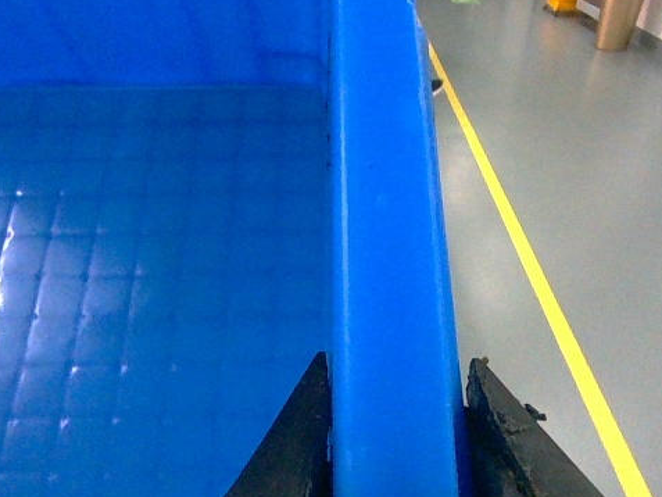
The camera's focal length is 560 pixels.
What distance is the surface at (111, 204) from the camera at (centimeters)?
26.8 centimeters.
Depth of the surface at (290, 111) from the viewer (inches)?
11.1 inches.
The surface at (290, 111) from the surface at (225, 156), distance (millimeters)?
40 millimeters.
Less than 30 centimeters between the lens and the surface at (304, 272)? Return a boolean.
True
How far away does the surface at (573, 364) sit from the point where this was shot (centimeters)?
149.2 centimeters.
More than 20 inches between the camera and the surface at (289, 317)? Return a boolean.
False
